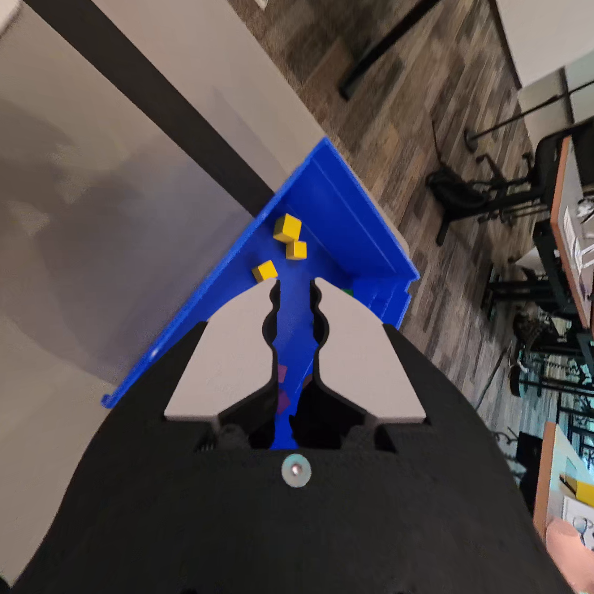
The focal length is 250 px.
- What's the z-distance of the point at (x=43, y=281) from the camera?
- ~0.20 m
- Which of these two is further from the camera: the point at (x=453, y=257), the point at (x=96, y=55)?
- The point at (x=453, y=257)
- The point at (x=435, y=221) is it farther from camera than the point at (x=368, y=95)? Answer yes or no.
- Yes
